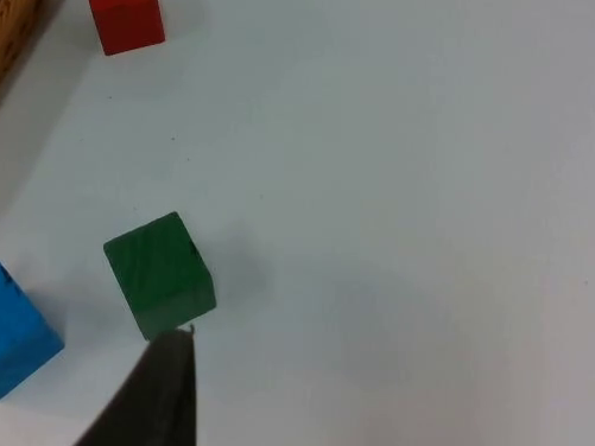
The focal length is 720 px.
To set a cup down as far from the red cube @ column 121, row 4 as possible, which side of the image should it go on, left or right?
Right.
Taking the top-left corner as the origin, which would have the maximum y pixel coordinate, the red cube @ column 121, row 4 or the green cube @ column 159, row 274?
The green cube.
